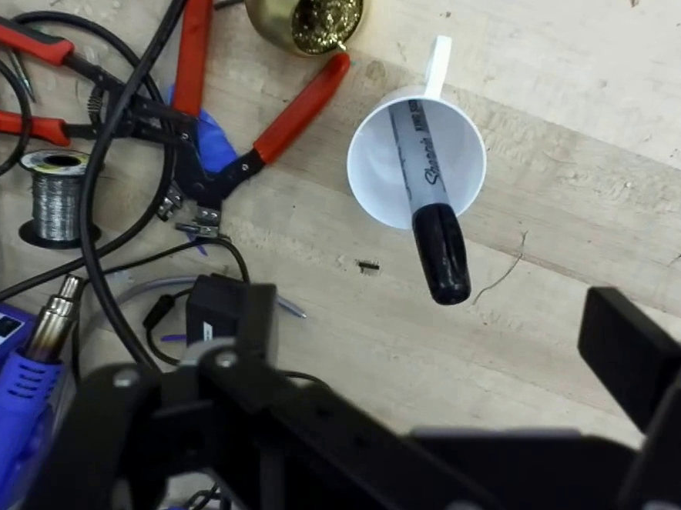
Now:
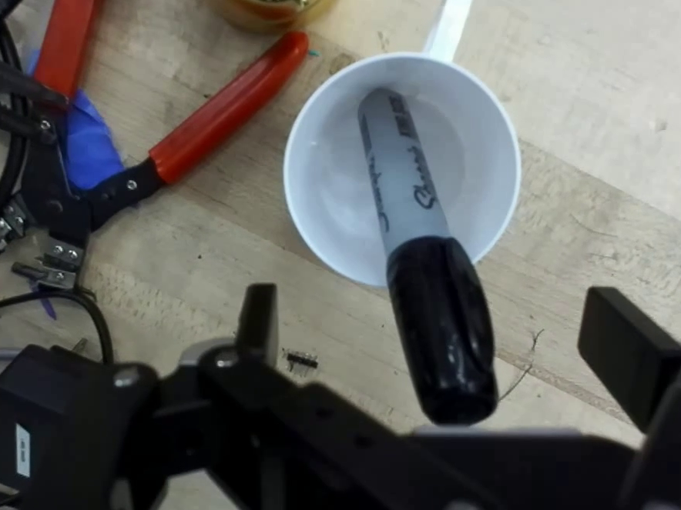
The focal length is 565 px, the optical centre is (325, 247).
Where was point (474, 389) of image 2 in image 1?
[458, 287]
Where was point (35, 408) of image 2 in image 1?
[212, 313]
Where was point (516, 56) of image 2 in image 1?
[495, 47]
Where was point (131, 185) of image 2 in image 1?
[244, 167]
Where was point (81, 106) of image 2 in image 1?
[204, 118]
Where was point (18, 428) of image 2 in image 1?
[205, 323]
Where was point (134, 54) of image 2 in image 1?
[233, 78]
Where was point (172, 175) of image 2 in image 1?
[270, 157]
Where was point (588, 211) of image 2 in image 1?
[554, 148]
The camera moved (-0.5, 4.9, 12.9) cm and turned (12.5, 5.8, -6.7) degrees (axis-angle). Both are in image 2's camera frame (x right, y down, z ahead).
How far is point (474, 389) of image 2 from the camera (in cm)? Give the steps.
Same point in image 1: (458, 287)
Lens distortion: small
With the camera's turn undone = (458, 287) rotated by (-12.5, -5.8, 6.7) degrees = (390, 425)
Shift in x = 390 - 474 = -84 px
Pixels from centre = 390 - 325 = 65 px
Depth = (focal length × move right - pixels from centre × move ahead) / shift = (565 × (-0.5) - 65 × 12.9) / (-84) = (-282.5 - 838.5) / (-84) = -1121 / (-84) = 13.3 cm
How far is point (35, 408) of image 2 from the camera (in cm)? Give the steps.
Same point in image 1: (212, 313)
Lens distortion: small
With the camera's turn undone = (212, 313) rotated by (-12.5, -5.8, 6.7) degrees = (129, 428)
Shift in x = 129 - 35 = 94 px
Pixels from centre = 129 - 325 = -196 px
Depth = (focal length × move right - pixels from centre × move ahead) / shift = (565 × (-0.5) - (-196) × 12.9) / 94 = (-282.5 - (-2528.4)) / 94 = 2245.9 / 94 = 23.9 cm
